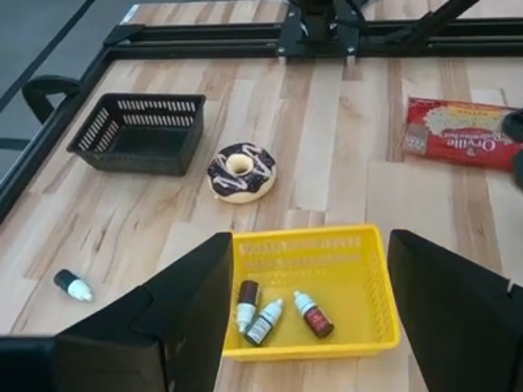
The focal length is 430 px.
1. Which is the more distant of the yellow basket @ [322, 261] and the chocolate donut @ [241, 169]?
The chocolate donut
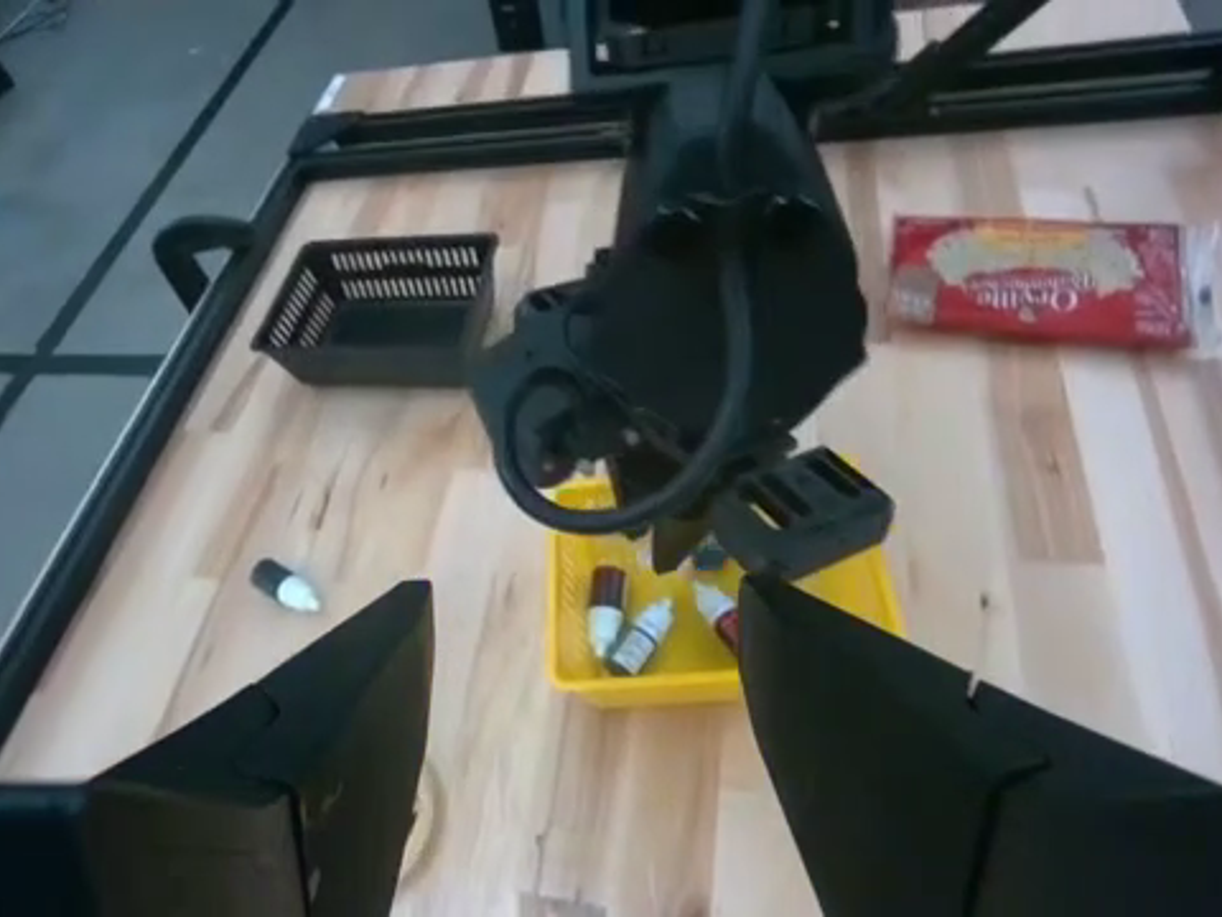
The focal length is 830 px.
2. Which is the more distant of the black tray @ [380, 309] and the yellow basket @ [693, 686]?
The black tray
